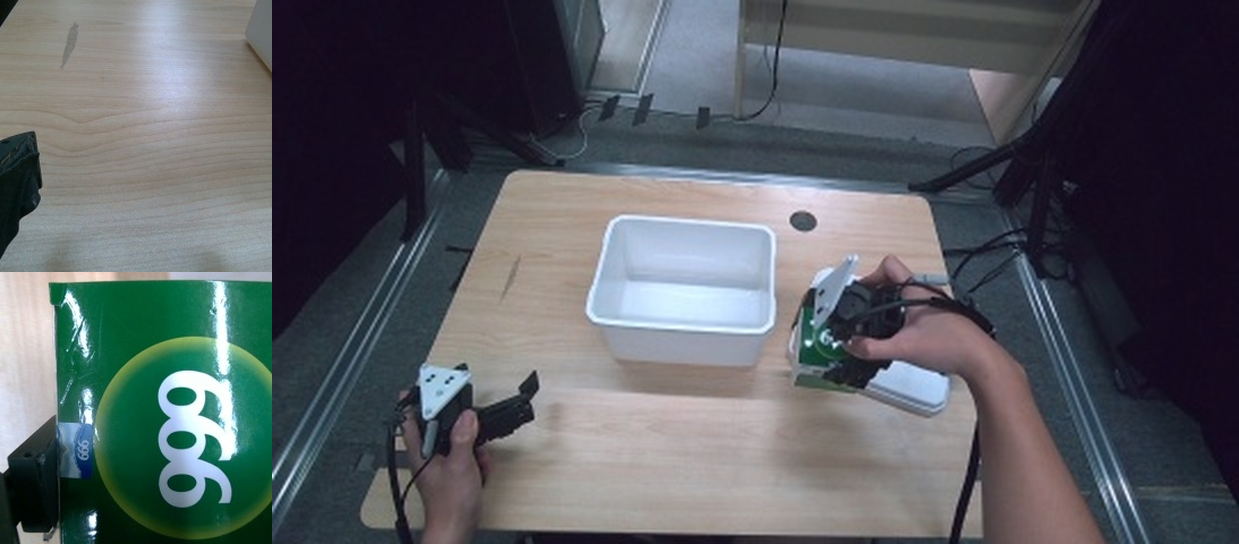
- What's the depth to the glossy green box at (194, 413) in cm? Round it. Spell it out.
- seven centimetres
- Distance between pixel (129, 334) and pixel (217, 412) please
Answer in cm. Round it. Spell it out.
- three centimetres
- How far away from the viewer does pixel (217, 412) sit in cm? Round it. Spell it out.
- seven centimetres
- Depth to pixel (258, 523), please. Answer in cm. Round it. Spell it out.
- seven centimetres
- Depth estimate for pixel (144, 499), please. Answer in cm. Round it. Spell it out.
- seven centimetres
- How far does pixel (88, 300) lie from the point of view of this shot in cm? Round it. Spell it out.
- seven centimetres
